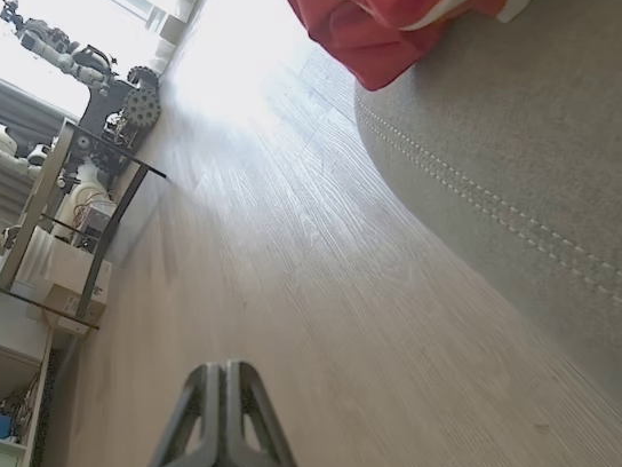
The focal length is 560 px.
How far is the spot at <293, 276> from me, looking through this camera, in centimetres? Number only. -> 113.6
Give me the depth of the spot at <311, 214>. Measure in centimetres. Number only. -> 118.1
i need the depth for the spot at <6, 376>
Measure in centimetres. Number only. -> 217.6
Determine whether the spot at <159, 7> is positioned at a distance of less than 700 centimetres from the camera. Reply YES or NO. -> YES
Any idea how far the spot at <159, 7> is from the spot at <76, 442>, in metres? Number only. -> 2.822
